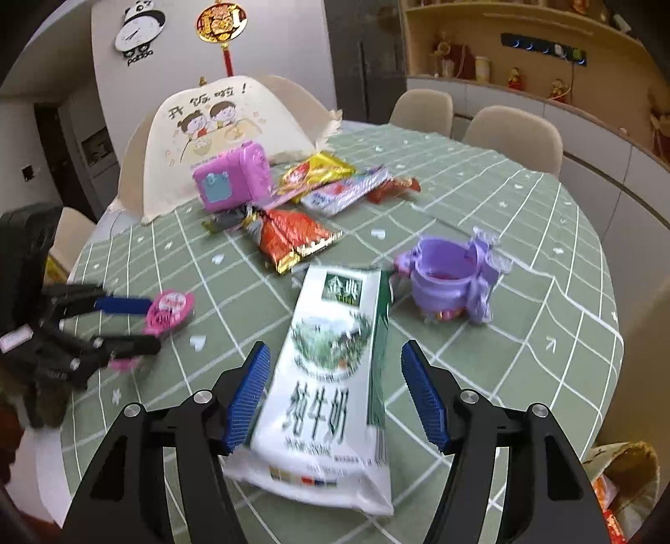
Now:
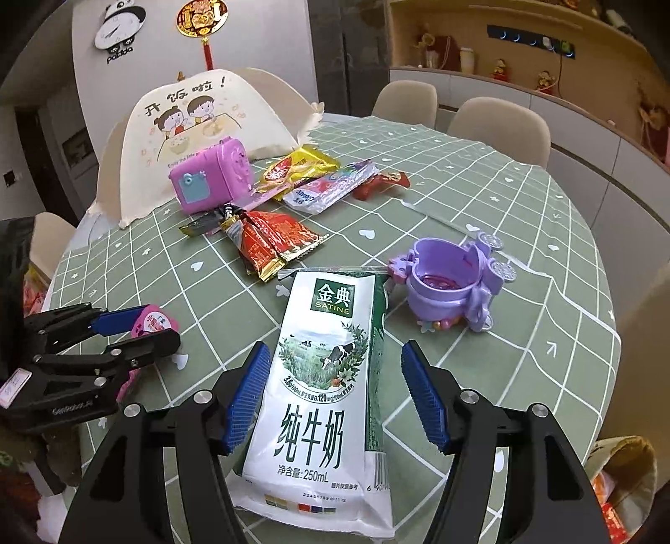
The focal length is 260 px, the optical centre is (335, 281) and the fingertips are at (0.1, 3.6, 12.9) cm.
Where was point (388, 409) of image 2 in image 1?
[389, 391]
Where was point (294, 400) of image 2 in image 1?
[302, 378]
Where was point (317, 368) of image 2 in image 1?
[325, 351]
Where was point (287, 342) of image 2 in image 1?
[298, 327]
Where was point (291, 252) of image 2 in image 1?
[306, 248]
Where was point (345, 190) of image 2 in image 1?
[359, 193]
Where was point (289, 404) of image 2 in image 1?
[298, 382]
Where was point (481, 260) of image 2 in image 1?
[479, 255]
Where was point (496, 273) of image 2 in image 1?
[492, 266]
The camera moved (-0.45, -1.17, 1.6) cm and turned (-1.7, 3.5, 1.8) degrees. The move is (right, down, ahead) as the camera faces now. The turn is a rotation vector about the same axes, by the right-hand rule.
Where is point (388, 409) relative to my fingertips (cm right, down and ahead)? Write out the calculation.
Same point in image 1: (389, 391)
Lens distortion: too large to triangulate
Estimated depth: about 13.3 cm
Right of the camera: about 3.0 cm
Down from the camera: about 7.3 cm
From the fingertips = (right, down, depth) - fingertips = (3.0, 7.3, 13.3) - (0.1, 3.6, 12.9) = (2.9, 3.7, 0.4) cm
Between the fingers? no
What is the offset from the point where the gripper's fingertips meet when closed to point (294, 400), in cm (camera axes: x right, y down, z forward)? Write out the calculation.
Same point in image 1: (302, 378)
Lens distortion: too large to triangulate
Estimated depth: about 12.3 cm
Right of the camera: about -2.2 cm
Down from the camera: about 6.1 cm
From the fingertips = (right, down, depth) - fingertips = (-2.2, 6.1, 12.3) - (0.1, 3.6, 12.9) = (-2.3, 2.5, -0.6) cm
Between the fingers? no
